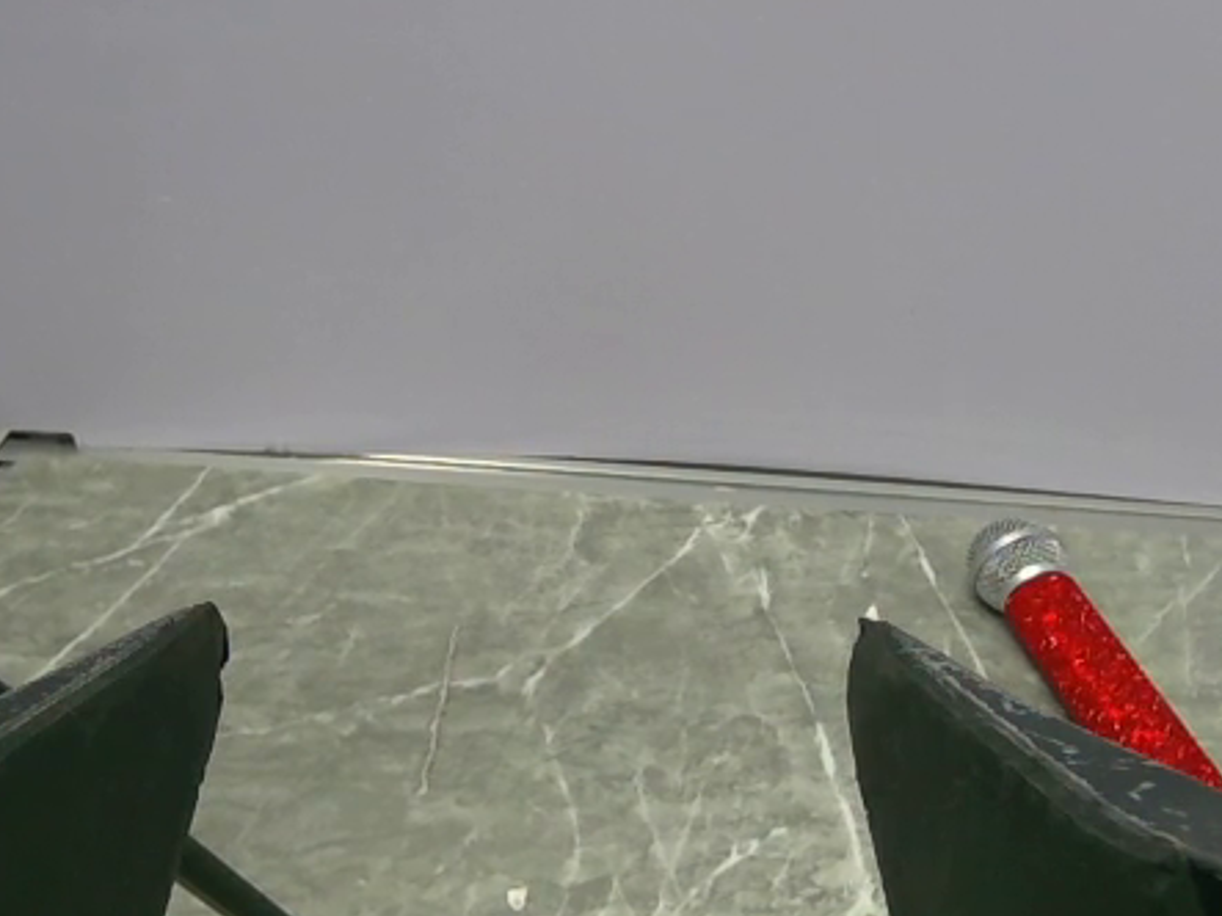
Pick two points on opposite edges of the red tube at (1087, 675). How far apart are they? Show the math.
True span: about 4.2 cm
Opposite edges: (1058, 696), (1128, 647)
Span in pixels = sqrt((1128 - 1058)^2 + (696 - 647)^2) = 85 px
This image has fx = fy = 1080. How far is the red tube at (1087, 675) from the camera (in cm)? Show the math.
Distance = focal length * true span / span in pixels = 1080 * 4.2 / 85 = 53.4 cm
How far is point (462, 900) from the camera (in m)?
0.440
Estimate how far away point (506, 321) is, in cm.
63.2
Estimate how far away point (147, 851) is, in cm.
12.4
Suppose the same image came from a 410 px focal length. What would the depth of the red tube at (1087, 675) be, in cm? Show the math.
Distance = focal length * true span / span in pixels = 410 * 4.2 / 85 = 20.3 cm
